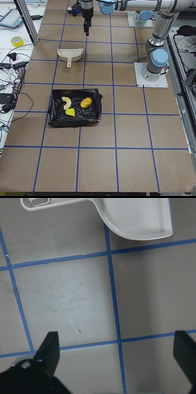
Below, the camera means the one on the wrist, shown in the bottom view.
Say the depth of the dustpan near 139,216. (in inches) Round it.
16 inches
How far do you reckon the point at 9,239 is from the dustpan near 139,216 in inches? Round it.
12 inches
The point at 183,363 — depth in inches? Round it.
5 inches
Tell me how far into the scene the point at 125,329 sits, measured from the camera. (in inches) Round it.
19 inches
